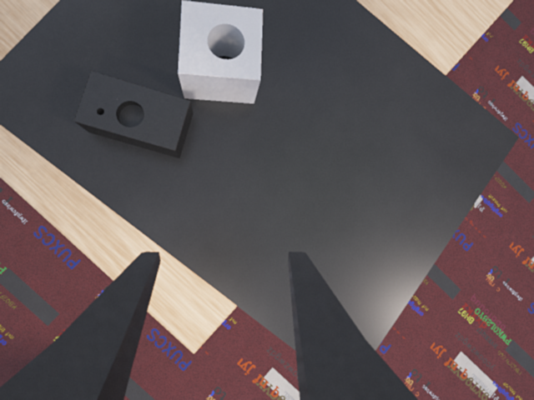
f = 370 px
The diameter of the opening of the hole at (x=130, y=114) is 2.2 cm.
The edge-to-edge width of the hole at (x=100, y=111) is 0.6 cm.
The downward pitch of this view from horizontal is 81°.
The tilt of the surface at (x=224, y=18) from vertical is 90°.
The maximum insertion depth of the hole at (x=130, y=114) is 1.0 cm.
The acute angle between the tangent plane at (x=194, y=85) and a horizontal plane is 90°.
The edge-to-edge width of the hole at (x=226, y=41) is 3.0 cm.
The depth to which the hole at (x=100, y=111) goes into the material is 0.9 cm.
